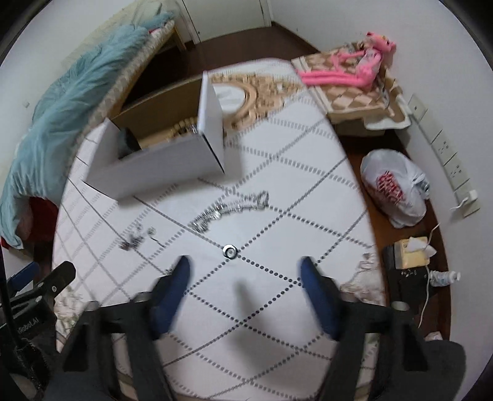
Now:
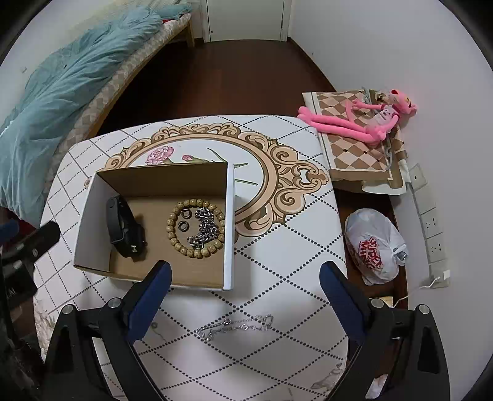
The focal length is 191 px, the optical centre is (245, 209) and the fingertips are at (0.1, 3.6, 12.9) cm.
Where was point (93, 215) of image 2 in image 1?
[106, 149]
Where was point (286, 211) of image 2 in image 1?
[267, 110]
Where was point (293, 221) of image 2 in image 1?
[275, 115]
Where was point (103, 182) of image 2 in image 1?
[114, 125]
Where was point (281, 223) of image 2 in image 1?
[264, 119]
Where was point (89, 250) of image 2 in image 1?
[101, 173]
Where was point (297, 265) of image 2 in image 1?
[284, 144]
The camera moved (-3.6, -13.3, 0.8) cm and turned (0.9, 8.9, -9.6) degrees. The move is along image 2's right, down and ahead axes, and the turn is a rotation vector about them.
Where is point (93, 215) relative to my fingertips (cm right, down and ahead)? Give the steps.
In image 1: (106, 149)
Lens distortion: too large to triangulate
Depth ≈ 17.8 cm
Right of the camera ≈ -18.6 cm
Down from the camera ≈ 0.7 cm
Offset = (right, down, depth) - fingertips = (-18.6, 0.7, 17.8) - (0.1, 3.6, 12.9) = (-18.7, -2.9, 4.9) cm
Would closing now pinch that exact spot? no
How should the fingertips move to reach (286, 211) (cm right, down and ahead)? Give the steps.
In image 1: (267, 110)
Lens distortion: too large to triangulate
Depth ≈ 23.8 cm
Right of the camera ≈ 5.3 cm
Down from the camera ≈ 0.2 cm
Offset = (right, down, depth) - fingertips = (5.3, 0.2, 23.8) - (0.1, 3.6, 12.9) = (5.2, -3.4, 10.9) cm
Would closing now pinch that exact spot? no
